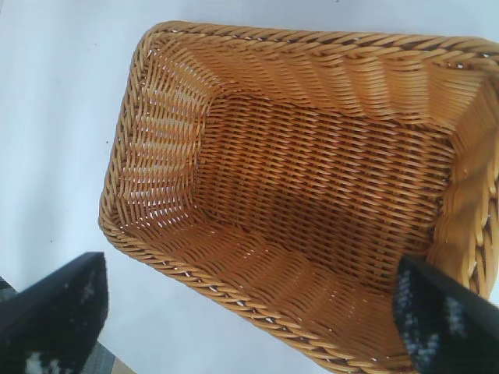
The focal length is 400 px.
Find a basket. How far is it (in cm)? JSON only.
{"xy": [284, 160], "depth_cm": 33.9}
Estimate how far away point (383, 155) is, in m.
0.30
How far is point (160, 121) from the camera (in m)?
0.35
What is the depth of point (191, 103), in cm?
37.2
